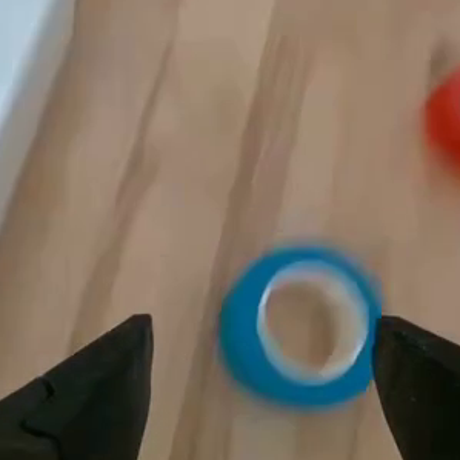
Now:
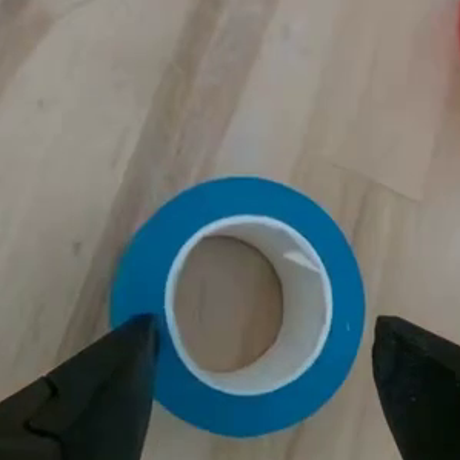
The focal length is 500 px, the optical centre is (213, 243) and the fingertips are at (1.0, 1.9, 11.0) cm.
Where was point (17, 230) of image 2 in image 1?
[153, 300]
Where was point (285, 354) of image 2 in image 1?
[338, 358]
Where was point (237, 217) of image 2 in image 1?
[293, 272]
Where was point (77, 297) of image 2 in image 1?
[196, 341]
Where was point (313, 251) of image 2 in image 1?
[345, 292]
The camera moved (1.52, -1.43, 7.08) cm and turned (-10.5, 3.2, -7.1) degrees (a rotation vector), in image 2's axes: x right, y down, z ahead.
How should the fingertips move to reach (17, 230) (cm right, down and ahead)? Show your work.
Same point in image 1: (153, 300)
Lens distortion: small
Without the rotation = (153, 300) rotated by (10.5, -3.2, 7.1) degrees = (124, 199)
Shift in x = 124 - 17 = 107 px
Pixels from centre = 124 - 213 = -89 px
Depth = (focal length × move right - pixels from centre × move ahead) / shift = (500 × 1.52 - (-89) × 7.08) / 107 = (760 - (-630.12)) / 107 = 1390.12 / 107 = 13.0 cm
Right of the camera = (x - centre x) × depth / focal length = (17 - 213) × 13.0 / 500 = -5.1 cm
Down from the camera = (y - centre y) × depth / focal length = (230 - 243) × 13.0 / 500 = -0.3 cm
From the fingertips = (right, down, depth) - fingertips = (-5.1, -0.3, 13.0) - (1.0, 1.9, 11.0) = (-6.1, -2.2, 2.0) cm
Between the fingers? no
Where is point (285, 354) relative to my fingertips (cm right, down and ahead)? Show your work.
Same point in image 1: (338, 358)
Lens distortion: small
Without the rotation = (338, 358) rotated by (10.5, -3.2, 7.1) degrees = (297, 276)
Shift in y = 276 - 354 = -78 px
Pixels from centre = 276 - 243 = 33 px
Depth = (focal length × move down - pixels from centre × move ahead) / shift = (500 × (-1.43) - 33 × 7.08) / (-78) = (-715 - 233.64) / (-78) = -948.64 / (-78) = 12.2 cm
Right of the camera = (x - centre x) × depth / focal length = (285 - 213) × 12.2 / 500 = 1.8 cm
Down from the camera = (y - centre y) × depth / focal length = (354 - 243) × 12.2 / 500 = 2.7 cm
From the fingertips = (right, down, depth) - fingertips = (1.8, 2.7, 12.2) - (1.0, 1.9, 11.0) = (0.8, 0.8, 1.2) cm
Between the fingers? maybe
